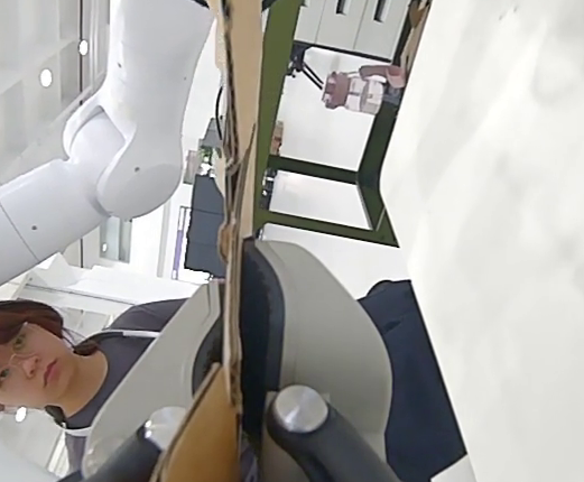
point (x=83, y=413) camera depth: 35.4 inches
distance from camera to point (x=510, y=342): 13.7 inches
distance between point (x=430, y=138) and point (x=557, y=378): 12.3 inches
point (x=575, y=98) range from camera: 12.6 inches
point (x=557, y=378) observed depth: 11.5 inches
